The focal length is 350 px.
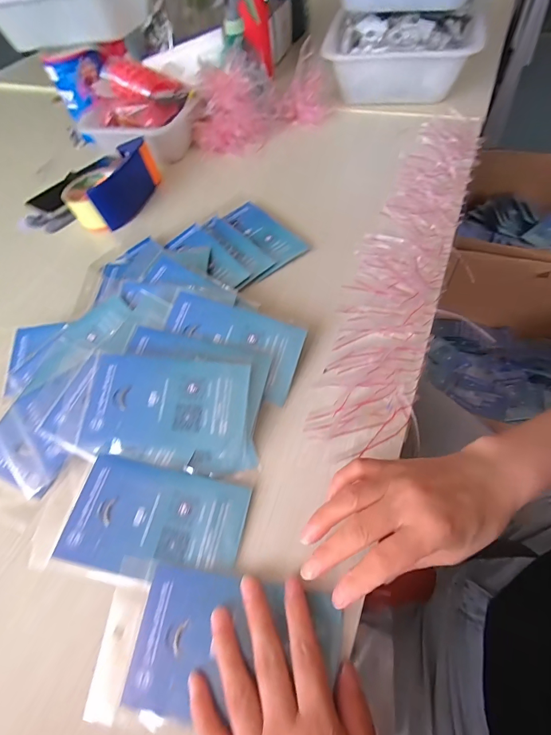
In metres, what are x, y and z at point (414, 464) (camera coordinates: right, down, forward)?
(0.101, 0.070, 0.253)

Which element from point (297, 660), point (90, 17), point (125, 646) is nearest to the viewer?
point (297, 660)

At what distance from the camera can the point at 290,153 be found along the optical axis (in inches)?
26.37

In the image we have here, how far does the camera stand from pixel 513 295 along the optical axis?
96.6cm

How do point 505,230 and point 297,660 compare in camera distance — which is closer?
point 297,660

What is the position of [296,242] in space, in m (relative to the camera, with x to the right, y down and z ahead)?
(0.026, -0.158, 0.441)

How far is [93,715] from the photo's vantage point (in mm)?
222

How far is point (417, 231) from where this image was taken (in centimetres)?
43.5

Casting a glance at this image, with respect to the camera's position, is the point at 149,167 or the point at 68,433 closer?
the point at 68,433

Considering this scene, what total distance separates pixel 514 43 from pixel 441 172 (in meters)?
1.351

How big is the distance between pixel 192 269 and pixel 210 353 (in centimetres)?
12.5

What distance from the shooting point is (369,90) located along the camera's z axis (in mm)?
612

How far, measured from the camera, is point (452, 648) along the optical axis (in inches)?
14.00

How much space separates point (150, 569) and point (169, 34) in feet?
2.943

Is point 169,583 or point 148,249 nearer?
point 169,583

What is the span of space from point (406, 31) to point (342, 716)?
0.824 metres

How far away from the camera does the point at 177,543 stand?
0.266 m

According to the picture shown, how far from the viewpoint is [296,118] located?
60.5 centimetres

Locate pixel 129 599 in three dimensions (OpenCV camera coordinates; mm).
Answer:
(-104, 166, 250)

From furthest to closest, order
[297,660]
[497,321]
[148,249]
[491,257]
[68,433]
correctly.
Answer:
[497,321] → [491,257] → [148,249] → [68,433] → [297,660]

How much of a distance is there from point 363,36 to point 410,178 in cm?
30.3

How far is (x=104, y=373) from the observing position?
0.313 m

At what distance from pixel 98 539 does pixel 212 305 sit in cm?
22.3
